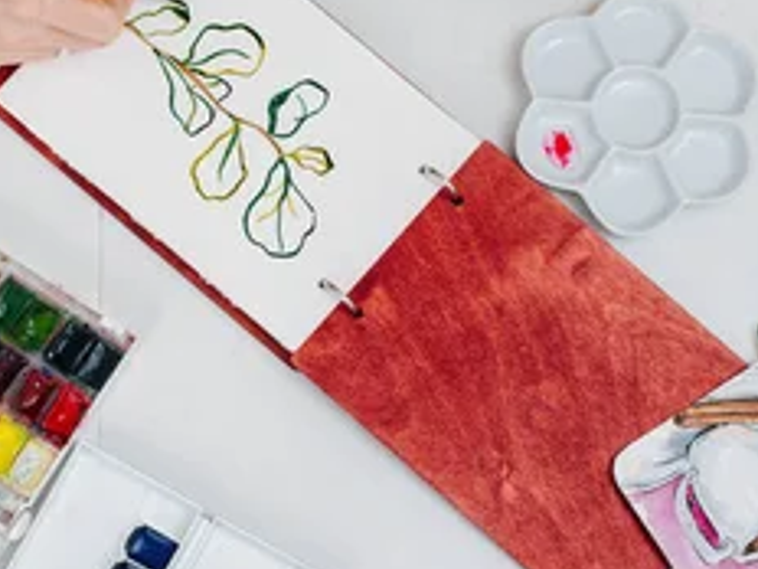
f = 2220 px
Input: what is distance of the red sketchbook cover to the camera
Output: 103.7 centimeters
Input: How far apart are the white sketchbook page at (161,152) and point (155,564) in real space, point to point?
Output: 19.5 centimeters
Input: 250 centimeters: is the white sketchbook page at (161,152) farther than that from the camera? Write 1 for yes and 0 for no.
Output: 0
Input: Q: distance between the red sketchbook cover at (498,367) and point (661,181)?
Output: 11.7 centimeters
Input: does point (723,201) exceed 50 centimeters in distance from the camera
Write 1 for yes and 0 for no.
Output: 1
